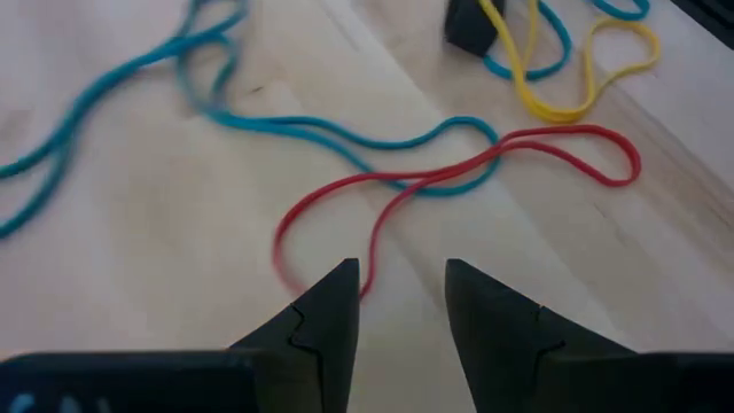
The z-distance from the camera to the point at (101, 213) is 5.1 in.
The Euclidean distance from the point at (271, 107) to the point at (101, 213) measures 2.8 in.
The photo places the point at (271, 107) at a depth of 5.9 in.
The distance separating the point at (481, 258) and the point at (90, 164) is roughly 5.7 in.
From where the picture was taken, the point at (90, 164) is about 5.3 in away.
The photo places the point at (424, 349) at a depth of 4.6 in.
